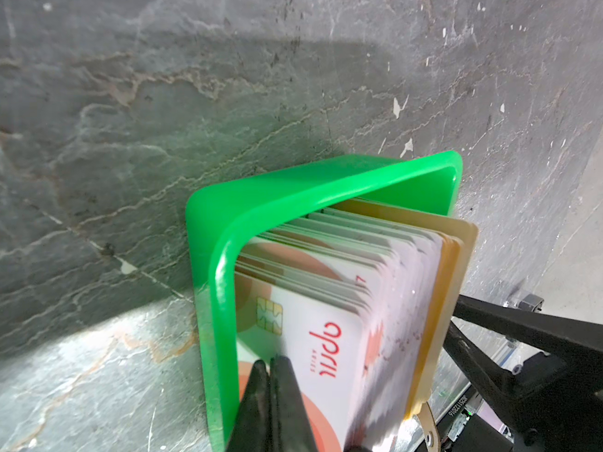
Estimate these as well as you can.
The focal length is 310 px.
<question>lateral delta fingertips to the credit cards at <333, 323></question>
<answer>The lateral shift required before the jaws line up with the credit cards at <333, 323> is 0.7 inches right.</answer>
